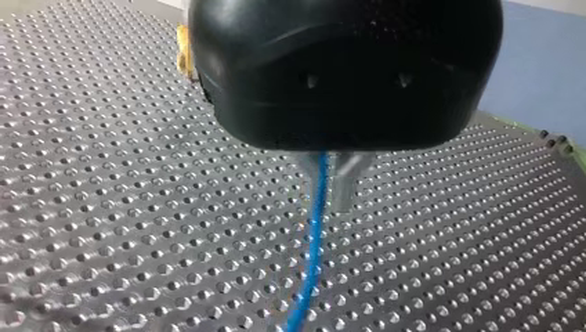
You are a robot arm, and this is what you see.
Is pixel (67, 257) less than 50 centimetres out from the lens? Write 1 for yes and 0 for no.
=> 1
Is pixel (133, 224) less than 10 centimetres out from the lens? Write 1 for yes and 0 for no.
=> 0
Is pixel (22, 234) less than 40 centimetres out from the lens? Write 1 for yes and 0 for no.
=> 1
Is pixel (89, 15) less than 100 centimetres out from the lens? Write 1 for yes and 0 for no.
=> 1
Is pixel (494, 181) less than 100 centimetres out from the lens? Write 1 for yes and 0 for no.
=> 1
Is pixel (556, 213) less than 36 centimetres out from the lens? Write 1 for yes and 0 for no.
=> 0
